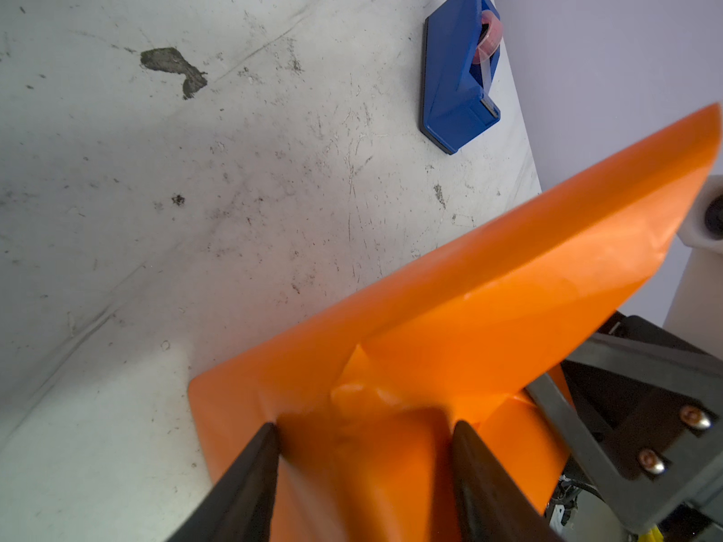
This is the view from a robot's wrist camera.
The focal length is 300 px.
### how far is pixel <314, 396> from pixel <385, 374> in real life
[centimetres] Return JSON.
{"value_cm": 1.9}

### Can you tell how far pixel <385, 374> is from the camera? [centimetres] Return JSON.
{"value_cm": 7.9}

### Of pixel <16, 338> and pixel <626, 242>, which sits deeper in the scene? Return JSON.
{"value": "pixel <16, 338>"}

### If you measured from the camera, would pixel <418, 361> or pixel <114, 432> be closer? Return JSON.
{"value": "pixel <418, 361>"}

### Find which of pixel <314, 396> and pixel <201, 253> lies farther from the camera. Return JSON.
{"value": "pixel <201, 253>"}

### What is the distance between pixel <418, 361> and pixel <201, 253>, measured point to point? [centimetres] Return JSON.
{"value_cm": 14.4}

